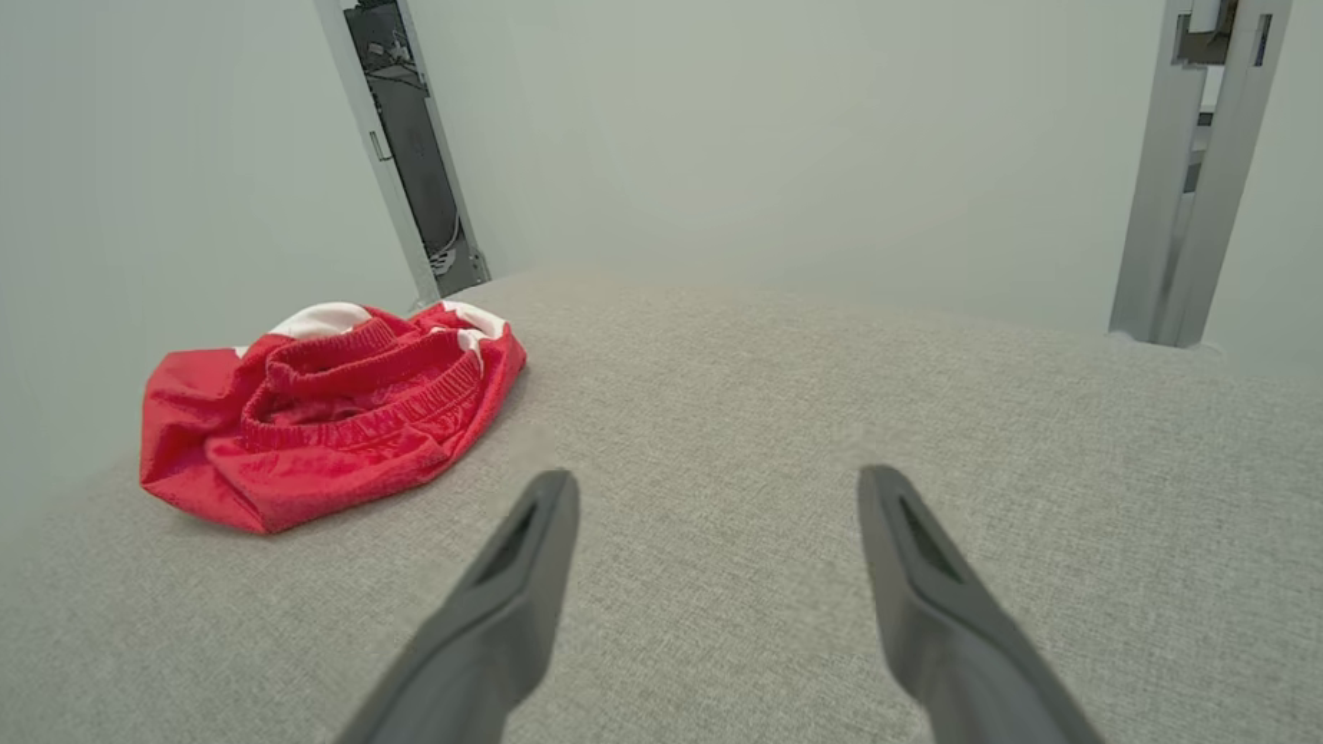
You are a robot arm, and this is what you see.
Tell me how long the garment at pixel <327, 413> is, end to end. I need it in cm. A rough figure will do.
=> 20 cm
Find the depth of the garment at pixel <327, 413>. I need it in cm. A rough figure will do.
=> 37 cm
